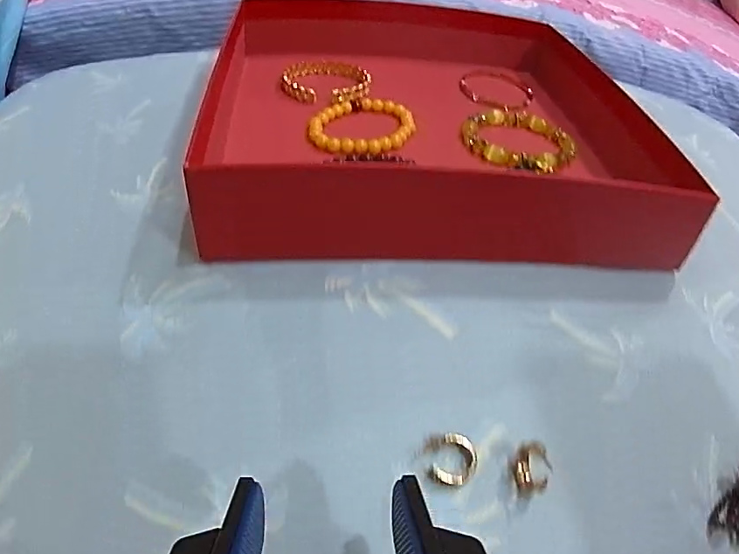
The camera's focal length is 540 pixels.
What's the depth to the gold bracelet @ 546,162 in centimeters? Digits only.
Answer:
27.7
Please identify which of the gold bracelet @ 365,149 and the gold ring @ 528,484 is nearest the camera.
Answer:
gold ring
